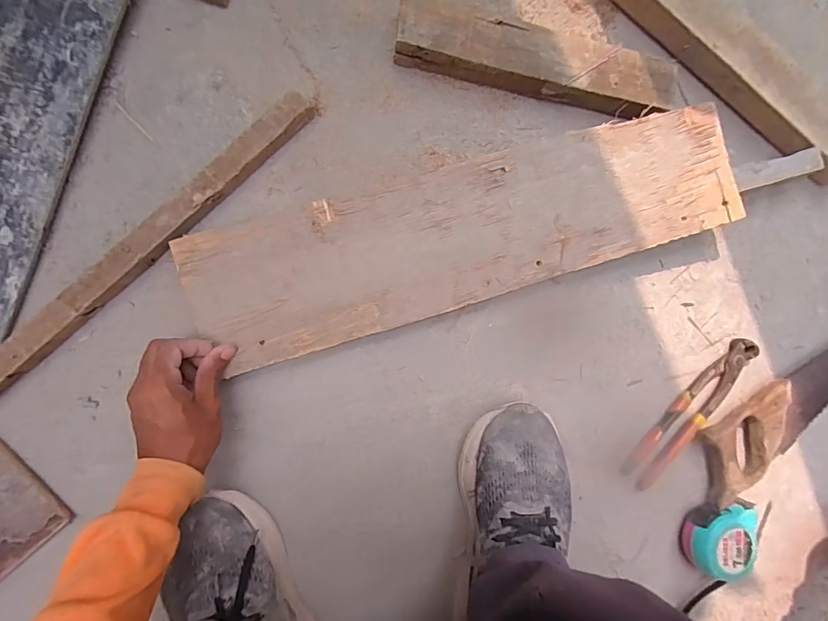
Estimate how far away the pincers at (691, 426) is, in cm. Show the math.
Edges: (753, 342), (635, 485)
Real size ≈ 22.0 cm
Size in pixels = √((753 − 635)² + (485 − 342)²) = 185 px
Focal length ≈ 420 px
Depth = focal length × real size / size in pixels = 420 × 22.0 / 185 = 49.9 cm
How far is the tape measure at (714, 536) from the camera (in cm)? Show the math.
Edges: (677, 540), (758, 540)
Real size ≈ 9.5 cm
Size in pixels = 758 − 677 = 81 px
Depth = focal length × real size / size in pixels = 420 × 9.5 / 81 = 49.3 cm
